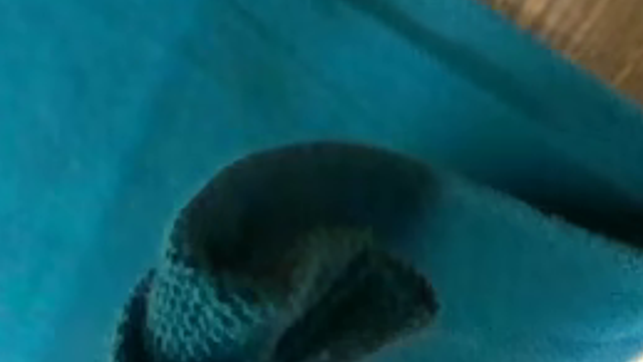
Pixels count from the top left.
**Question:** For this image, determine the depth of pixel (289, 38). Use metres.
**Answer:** 0.165 meters.

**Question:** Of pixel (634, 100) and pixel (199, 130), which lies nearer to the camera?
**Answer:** Pixel (634, 100).

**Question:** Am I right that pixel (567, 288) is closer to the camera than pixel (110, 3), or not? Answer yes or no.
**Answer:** Yes.

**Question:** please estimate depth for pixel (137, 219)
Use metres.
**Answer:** 0.202 meters.

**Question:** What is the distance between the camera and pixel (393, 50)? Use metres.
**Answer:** 0.154 meters.

